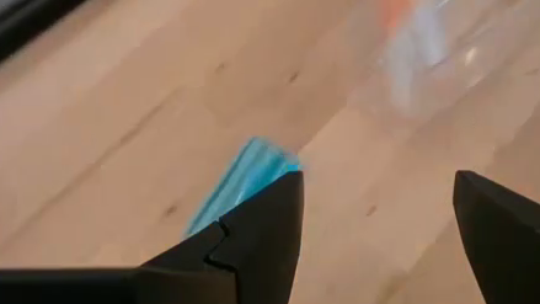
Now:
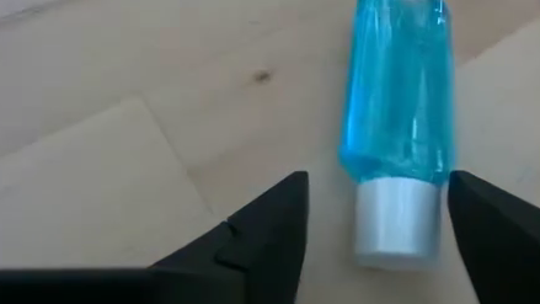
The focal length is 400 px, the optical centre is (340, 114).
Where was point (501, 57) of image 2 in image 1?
[315, 148]
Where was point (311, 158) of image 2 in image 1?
hidden
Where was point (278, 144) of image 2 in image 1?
hidden
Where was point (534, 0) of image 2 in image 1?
[341, 94]
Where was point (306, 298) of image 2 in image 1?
out of view
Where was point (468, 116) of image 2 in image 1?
hidden
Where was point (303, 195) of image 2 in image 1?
on the gripper
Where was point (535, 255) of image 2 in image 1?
on the gripper
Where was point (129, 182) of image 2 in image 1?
out of view
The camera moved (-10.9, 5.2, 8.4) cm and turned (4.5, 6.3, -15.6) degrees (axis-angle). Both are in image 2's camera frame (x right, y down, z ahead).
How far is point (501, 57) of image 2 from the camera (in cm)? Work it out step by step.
In image 1: (315, 148)
Lens distortion: small
Without the rotation = (315, 148) rotated by (-4.5, -6.3, 15.6) degrees = (258, 166)
Parallax in x = 258 - 501 = -243 px
Pixels from centre = 258 - 340 = -82 px
Depth = (focal length × move right - pixels from centre × move ahead) / parallax = (400 × (-10.9) - (-82) × 8.4) / (-243) = (-4360 - (-688.8)) / (-243) = -3671.2 / (-243) = 15.1 cm
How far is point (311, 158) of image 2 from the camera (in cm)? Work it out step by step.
In image 1: hidden, so can't triangulate
Depth by eye ≈ 12.0 cm
